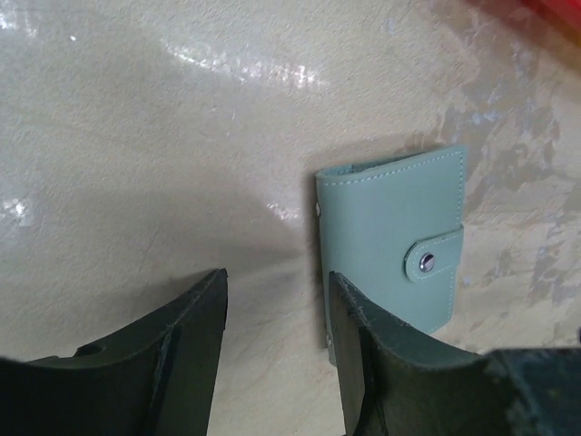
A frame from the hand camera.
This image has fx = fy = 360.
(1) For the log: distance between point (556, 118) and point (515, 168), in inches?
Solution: 1.5 in.
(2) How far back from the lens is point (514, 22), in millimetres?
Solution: 170 mm.
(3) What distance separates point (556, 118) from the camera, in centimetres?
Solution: 20.9 cm.
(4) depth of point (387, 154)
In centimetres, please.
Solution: 16.6 cm.
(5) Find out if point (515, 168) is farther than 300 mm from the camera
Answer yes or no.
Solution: No.
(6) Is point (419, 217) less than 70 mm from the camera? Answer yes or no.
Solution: No.
